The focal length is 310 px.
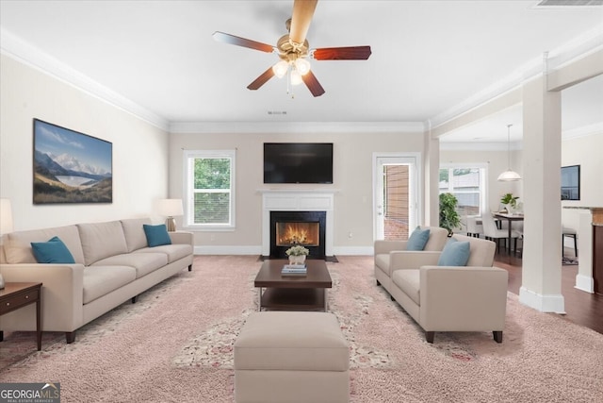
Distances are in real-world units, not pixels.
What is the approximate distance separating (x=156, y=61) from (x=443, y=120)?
15.5ft

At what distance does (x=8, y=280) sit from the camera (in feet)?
8.40

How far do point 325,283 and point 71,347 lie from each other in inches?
86.7

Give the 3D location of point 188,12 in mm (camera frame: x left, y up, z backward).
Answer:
(953, 1594, -2609)

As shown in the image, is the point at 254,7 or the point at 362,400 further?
the point at 254,7

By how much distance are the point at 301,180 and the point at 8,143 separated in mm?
4382

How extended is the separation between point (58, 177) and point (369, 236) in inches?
204

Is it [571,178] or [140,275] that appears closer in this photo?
[140,275]

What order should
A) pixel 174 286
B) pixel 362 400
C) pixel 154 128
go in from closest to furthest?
1. pixel 362 400
2. pixel 174 286
3. pixel 154 128

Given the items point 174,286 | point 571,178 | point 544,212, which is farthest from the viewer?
point 571,178

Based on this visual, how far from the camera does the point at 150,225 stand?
4852 millimetres

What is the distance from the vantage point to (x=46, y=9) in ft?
8.38

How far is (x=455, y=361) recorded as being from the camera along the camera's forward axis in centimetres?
230

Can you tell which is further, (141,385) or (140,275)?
(140,275)

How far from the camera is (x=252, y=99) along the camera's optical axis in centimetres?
489

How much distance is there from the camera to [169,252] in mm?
4309

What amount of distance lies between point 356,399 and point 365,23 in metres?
2.92

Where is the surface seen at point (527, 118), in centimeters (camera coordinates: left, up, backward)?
(-259, 95, -354)

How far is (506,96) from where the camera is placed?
157 inches

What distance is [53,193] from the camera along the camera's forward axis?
11.6ft

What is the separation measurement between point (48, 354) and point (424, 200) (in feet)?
19.7

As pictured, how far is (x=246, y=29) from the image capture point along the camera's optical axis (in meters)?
2.90

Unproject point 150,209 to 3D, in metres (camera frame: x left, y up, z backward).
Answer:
(2.78, -0.14, -5.68)
